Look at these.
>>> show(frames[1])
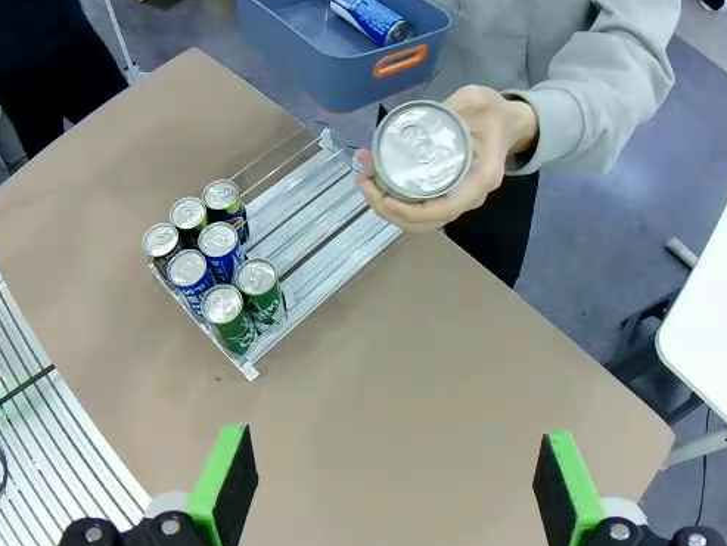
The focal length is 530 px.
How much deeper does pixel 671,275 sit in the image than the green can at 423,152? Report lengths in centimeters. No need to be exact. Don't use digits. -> one hundred forty-eight centimetres
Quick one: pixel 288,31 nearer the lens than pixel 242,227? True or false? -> true
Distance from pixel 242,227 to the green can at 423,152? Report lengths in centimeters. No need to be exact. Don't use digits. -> forty-six centimetres
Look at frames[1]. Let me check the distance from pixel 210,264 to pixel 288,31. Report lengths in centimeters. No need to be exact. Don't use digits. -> thirty-one centimetres
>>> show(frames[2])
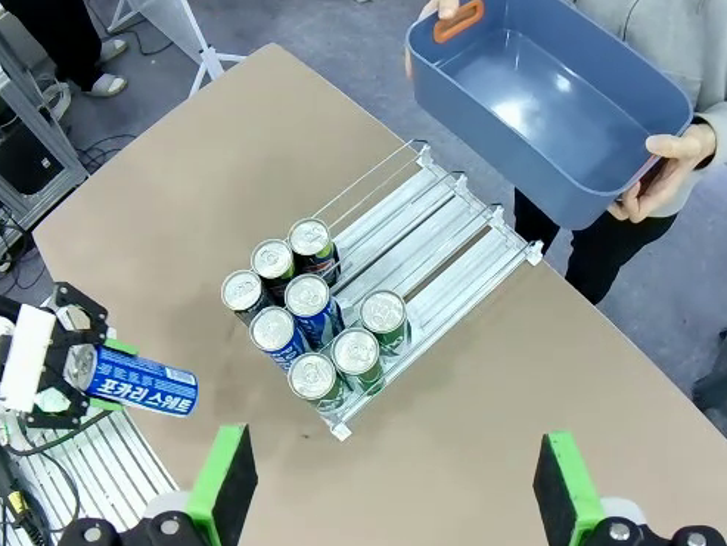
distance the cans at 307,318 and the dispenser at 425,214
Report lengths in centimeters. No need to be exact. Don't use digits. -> twenty-eight centimetres
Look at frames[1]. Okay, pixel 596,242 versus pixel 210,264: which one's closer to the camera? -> pixel 210,264
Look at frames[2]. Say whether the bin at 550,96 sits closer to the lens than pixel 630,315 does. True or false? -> true
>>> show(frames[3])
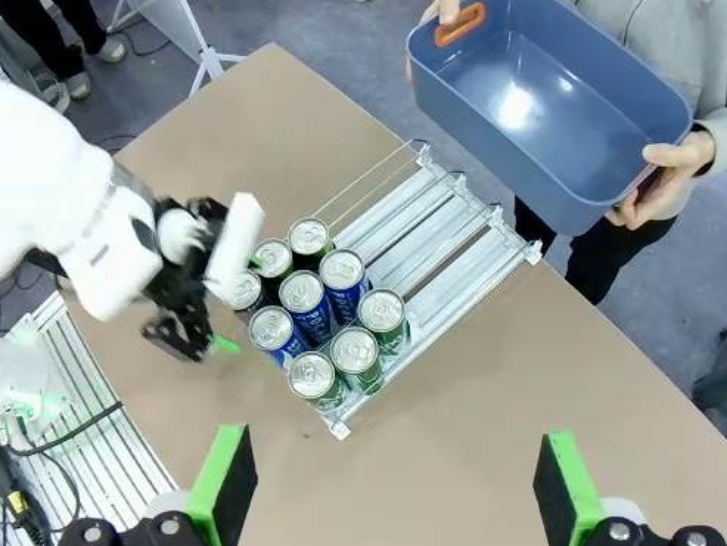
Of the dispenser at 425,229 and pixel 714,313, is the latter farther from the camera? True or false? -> true
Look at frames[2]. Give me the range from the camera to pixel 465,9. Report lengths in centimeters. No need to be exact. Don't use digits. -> fifty-six centimetres
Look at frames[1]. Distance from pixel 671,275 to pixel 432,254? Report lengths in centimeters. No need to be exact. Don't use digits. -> one hundred forty-nine centimetres
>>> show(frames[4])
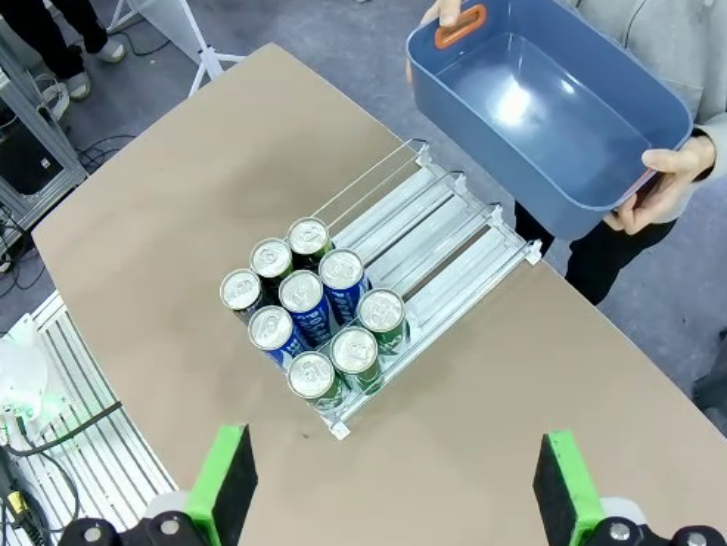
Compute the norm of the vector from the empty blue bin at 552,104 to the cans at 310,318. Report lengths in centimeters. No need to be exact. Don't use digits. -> thirty-eight centimetres
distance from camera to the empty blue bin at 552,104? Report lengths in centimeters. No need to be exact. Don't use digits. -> fifty-nine centimetres
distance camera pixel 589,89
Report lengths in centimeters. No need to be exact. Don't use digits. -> fifty-eight centimetres
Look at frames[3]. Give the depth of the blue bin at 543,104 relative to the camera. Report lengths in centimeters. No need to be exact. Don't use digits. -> fifty-nine centimetres
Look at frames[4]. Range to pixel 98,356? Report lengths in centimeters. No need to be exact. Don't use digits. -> seventy-five centimetres
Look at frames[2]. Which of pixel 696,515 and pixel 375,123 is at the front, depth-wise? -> pixel 696,515
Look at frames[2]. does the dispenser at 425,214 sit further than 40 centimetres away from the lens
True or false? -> true
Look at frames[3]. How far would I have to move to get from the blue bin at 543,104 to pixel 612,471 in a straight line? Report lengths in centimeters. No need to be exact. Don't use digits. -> forty-seven centimetres
